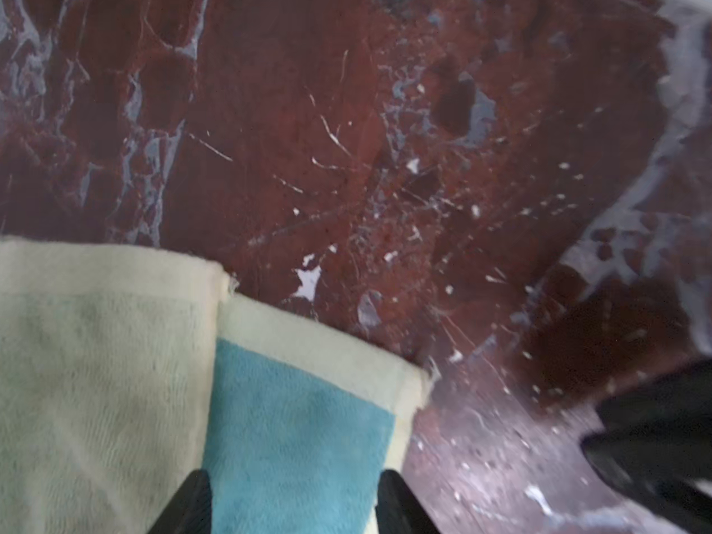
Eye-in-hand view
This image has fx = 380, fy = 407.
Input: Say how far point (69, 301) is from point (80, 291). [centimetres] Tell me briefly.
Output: ~0.5 centimetres
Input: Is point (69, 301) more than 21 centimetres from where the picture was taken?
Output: No.
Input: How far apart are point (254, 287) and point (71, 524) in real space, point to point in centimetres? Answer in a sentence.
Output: It comes to 10.4 centimetres.
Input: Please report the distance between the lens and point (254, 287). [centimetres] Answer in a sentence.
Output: The camera is 13.3 centimetres from point (254, 287).
